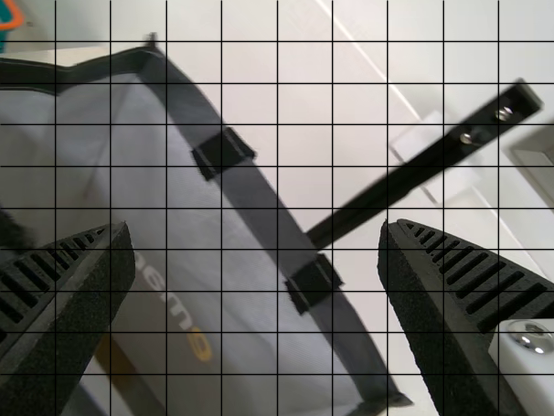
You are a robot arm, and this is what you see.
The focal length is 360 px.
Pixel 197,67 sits 24.2 inches from the camera.
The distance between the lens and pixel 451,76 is 20.2 inches.
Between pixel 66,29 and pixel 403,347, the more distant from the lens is pixel 66,29.
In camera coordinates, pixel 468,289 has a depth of 3.2 inches.
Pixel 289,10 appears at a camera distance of 18.8 inches.
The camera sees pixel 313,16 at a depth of 18.2 inches.
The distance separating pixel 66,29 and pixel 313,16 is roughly 21.7 inches.
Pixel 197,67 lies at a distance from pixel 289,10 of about 8.2 inches.
